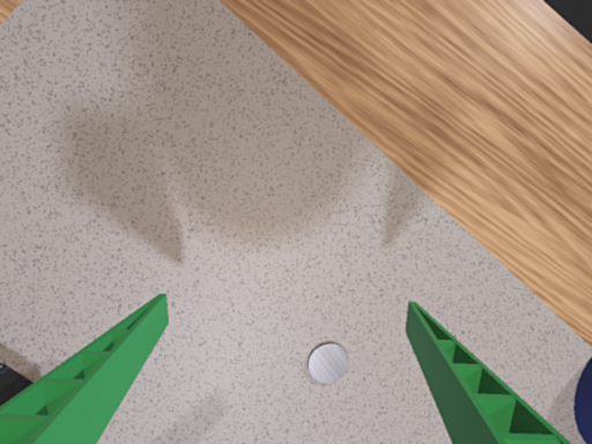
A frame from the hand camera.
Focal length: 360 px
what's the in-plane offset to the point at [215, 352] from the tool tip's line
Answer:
Shift 0.039 m left and 0.041 m down.
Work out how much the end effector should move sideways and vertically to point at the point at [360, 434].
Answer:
Move the gripper 0.040 m right and 0.096 m down.
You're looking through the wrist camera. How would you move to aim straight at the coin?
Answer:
Move 0.020 m right and 0.051 m down.
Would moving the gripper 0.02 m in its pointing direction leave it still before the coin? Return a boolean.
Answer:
true
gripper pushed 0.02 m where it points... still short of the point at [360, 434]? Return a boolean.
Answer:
true
